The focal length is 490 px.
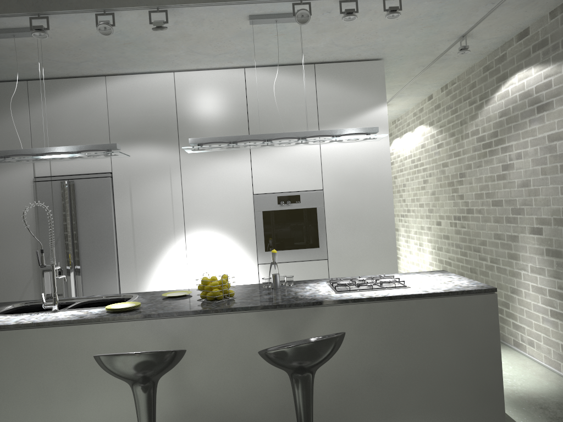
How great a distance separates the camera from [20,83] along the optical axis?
477 cm

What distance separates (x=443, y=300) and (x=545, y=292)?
1.83 metres

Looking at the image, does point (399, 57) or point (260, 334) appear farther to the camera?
point (399, 57)

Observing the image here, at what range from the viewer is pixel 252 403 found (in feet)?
9.71

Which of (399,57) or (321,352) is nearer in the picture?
(321,352)

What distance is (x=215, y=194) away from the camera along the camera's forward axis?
484cm

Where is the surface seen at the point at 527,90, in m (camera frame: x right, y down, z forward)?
(2.18, -1.07, 4.33)

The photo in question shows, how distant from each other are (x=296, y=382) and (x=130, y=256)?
2.86 m

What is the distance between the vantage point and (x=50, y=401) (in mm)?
2918

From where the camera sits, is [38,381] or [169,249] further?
[169,249]

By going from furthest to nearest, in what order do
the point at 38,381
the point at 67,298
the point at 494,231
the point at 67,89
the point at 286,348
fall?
1. the point at 494,231
2. the point at 67,89
3. the point at 67,298
4. the point at 38,381
5. the point at 286,348

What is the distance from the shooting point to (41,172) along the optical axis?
188 inches

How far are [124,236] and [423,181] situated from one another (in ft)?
14.7

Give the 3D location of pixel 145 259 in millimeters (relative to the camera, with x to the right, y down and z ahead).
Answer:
(-1345, 481, 4820)

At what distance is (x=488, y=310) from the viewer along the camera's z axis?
301 cm

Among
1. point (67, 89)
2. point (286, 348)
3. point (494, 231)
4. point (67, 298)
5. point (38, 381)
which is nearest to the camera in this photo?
point (286, 348)

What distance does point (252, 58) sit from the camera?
4.63m

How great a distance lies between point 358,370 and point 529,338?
2.46m

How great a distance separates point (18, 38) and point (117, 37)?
0.73 metres

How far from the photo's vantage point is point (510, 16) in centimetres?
399

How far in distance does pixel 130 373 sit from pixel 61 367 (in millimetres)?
845

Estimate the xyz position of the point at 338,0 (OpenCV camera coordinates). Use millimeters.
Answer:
(403, -1489, 3452)

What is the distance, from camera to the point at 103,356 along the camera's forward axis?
91.2 inches
